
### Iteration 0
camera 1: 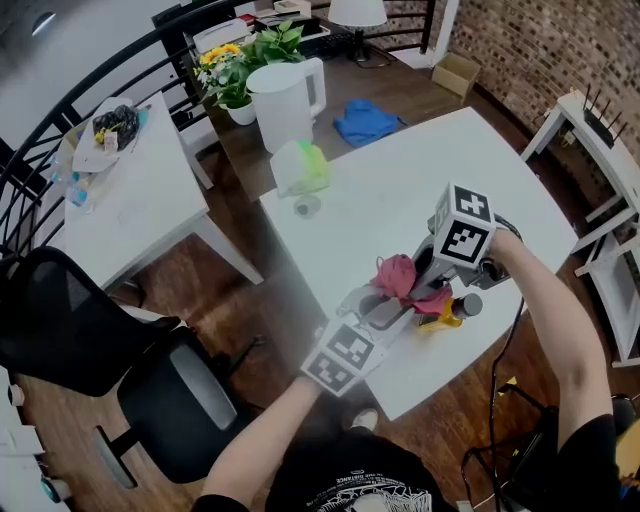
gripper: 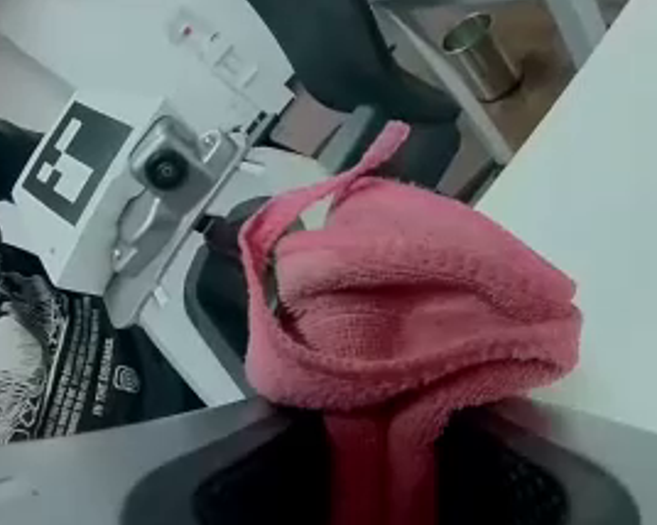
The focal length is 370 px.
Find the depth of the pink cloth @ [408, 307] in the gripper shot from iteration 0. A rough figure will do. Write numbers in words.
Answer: Eight centimetres.
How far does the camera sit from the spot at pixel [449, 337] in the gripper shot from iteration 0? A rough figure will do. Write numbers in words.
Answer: Eight centimetres.

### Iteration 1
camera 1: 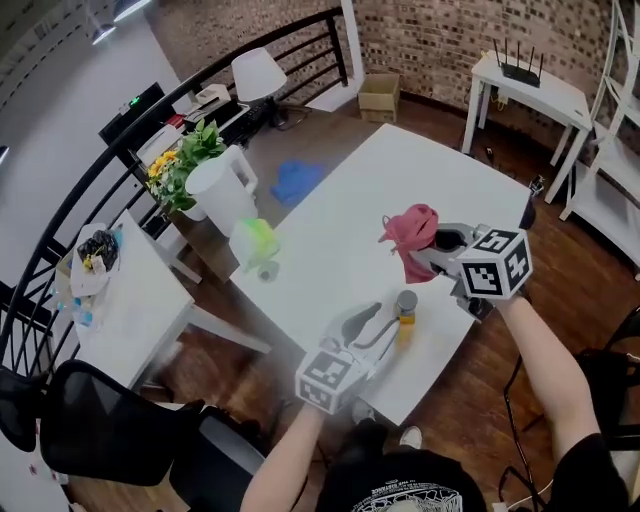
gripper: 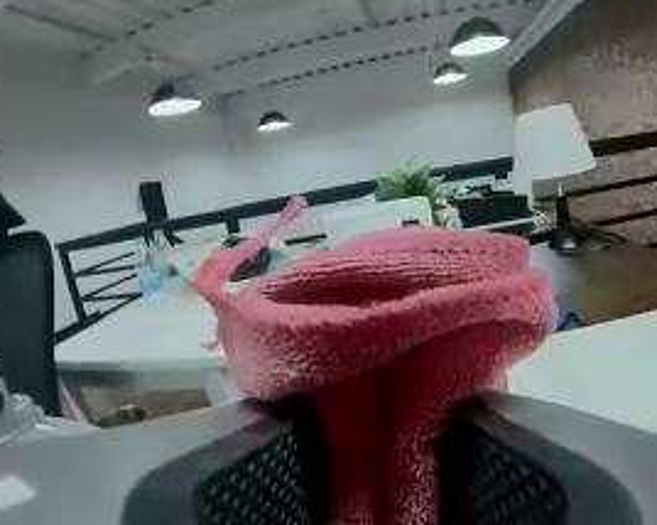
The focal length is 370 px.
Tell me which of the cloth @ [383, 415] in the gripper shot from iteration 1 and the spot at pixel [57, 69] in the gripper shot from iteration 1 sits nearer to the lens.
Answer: The cloth @ [383, 415] in the gripper shot from iteration 1.
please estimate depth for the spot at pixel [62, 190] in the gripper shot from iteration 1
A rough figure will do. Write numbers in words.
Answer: Three hundred fifty-two centimetres.
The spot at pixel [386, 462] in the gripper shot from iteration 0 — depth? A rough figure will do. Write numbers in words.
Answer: Nine centimetres.
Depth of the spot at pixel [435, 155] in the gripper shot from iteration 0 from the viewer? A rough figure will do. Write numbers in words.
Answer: Seventy-four centimetres.
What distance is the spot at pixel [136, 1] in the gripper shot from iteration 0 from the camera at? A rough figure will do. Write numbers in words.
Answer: Two hundred twenty-eight centimetres.
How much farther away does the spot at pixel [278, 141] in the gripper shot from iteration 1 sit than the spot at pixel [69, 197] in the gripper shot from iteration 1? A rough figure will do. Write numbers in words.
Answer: One hundred sixty-three centimetres.
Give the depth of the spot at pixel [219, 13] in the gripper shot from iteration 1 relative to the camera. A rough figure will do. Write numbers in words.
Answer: Three hundred ten centimetres.
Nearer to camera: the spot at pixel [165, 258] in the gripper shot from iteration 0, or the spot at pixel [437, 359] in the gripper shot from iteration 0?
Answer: The spot at pixel [437, 359] in the gripper shot from iteration 0.
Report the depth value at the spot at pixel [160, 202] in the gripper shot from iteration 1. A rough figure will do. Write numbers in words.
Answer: Three hundred thirty-two centimetres.
